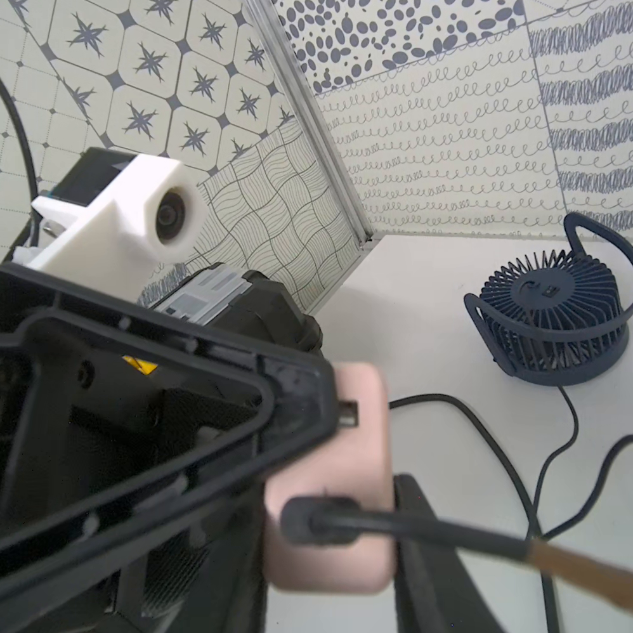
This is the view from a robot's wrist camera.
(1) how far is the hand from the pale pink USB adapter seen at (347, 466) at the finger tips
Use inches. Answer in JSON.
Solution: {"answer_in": 0.4}
